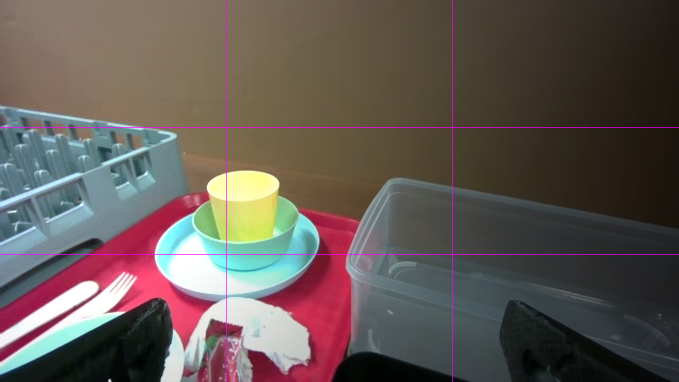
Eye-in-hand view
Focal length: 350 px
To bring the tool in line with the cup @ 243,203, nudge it left.
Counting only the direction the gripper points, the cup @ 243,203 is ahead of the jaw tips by 24.2 cm.
